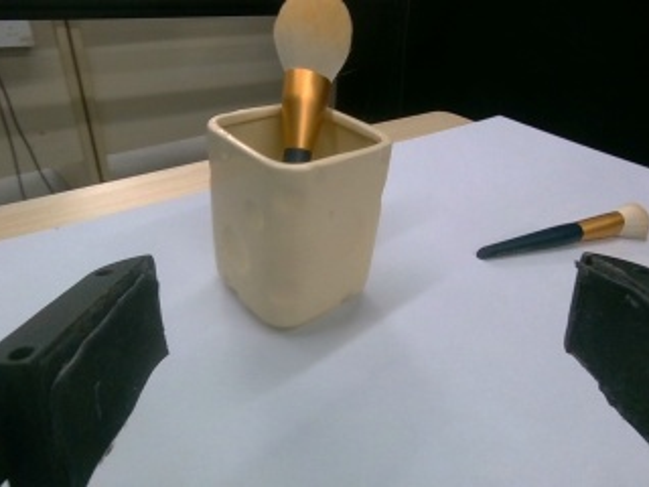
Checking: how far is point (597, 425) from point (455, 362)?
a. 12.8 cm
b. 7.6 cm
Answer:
b. 7.6 cm
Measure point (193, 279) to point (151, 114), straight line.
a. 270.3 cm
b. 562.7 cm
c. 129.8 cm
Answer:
c. 129.8 cm
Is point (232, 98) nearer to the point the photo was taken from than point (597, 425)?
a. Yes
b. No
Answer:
b. No
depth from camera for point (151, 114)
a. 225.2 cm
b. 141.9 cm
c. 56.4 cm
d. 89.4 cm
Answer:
b. 141.9 cm
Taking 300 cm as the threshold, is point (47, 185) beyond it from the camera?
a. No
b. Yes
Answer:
a. No
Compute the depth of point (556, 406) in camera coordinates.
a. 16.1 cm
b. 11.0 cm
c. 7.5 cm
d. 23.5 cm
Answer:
d. 23.5 cm
